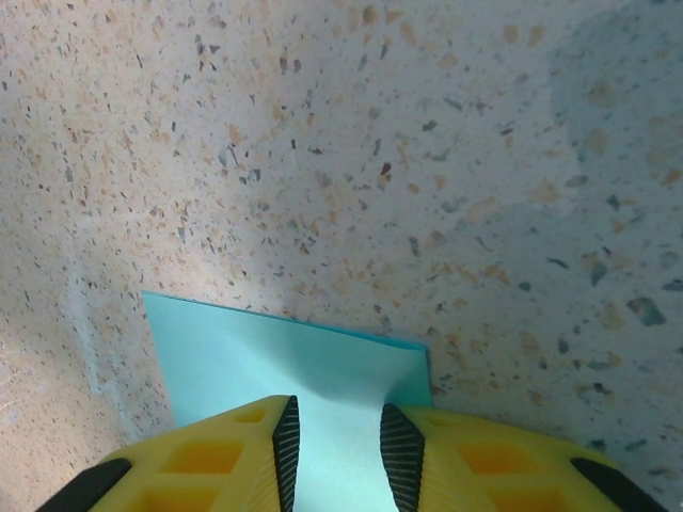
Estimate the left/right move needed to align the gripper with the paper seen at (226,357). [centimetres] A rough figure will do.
left 3
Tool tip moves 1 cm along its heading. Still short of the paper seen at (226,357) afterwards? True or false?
True
